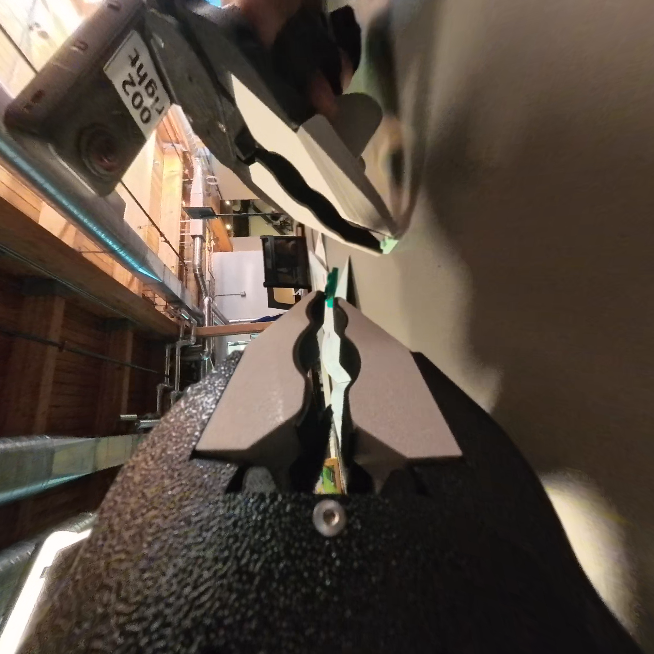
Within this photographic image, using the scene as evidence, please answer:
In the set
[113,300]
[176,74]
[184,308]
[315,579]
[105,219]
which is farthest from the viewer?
[184,308]

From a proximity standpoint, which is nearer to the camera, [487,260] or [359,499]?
[359,499]

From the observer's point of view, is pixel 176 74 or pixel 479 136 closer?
pixel 479 136

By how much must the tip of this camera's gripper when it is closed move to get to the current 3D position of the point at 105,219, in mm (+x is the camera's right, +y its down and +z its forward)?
(-2255, -1082, 2640)

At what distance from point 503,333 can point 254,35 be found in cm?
15.1

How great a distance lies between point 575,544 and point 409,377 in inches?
2.12

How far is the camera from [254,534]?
0.156 ft

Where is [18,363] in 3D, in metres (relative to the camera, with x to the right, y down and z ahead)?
(-2.858, 0.339, 2.542)

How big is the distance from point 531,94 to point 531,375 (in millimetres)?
71

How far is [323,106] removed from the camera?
0.13 metres

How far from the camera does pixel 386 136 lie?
15.9cm

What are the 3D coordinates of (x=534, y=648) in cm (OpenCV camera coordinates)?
(2.8, 4.3, 3.7)

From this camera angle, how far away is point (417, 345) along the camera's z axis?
14.2cm

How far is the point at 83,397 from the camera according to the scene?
11.147ft

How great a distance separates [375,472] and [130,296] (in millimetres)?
4390

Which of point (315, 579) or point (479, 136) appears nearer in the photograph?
point (315, 579)

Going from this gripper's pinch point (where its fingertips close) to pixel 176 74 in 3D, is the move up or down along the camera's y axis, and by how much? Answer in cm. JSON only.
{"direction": "up", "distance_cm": 12.4}

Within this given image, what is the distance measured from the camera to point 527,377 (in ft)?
0.25

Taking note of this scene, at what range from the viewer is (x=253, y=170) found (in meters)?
0.17

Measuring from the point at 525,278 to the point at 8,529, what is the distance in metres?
3.79

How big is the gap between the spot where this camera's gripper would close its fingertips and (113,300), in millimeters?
4213

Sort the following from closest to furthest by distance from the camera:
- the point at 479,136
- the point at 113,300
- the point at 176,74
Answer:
1. the point at 479,136
2. the point at 176,74
3. the point at 113,300

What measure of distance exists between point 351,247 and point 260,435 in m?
0.23

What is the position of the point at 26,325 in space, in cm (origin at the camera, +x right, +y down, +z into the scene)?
(-290.5, -1.2, 264.8)

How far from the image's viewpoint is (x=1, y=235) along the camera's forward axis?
2122mm

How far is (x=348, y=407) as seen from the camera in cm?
7.5

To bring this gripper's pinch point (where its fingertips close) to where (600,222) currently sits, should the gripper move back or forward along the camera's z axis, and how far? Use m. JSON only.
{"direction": "back", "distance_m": 0.097}
